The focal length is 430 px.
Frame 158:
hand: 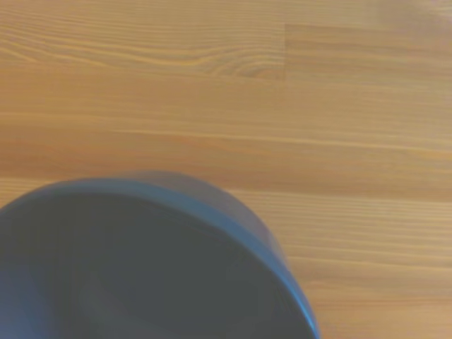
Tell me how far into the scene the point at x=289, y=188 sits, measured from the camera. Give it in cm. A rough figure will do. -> 27 cm
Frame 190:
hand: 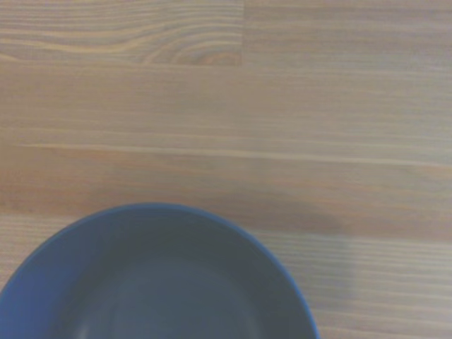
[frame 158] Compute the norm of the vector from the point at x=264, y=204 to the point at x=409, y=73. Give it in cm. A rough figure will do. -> 14 cm
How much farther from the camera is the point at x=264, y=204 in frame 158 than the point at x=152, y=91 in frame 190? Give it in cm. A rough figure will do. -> 5 cm
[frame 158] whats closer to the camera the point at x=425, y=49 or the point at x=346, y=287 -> the point at x=346, y=287
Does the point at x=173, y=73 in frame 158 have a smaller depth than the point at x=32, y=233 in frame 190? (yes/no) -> no
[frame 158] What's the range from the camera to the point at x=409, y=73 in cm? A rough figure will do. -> 30 cm
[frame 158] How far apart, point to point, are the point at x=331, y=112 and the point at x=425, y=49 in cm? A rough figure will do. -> 8 cm
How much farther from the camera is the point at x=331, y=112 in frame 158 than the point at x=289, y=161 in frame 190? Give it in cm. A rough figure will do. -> 8 cm
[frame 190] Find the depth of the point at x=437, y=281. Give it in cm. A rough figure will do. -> 19 cm
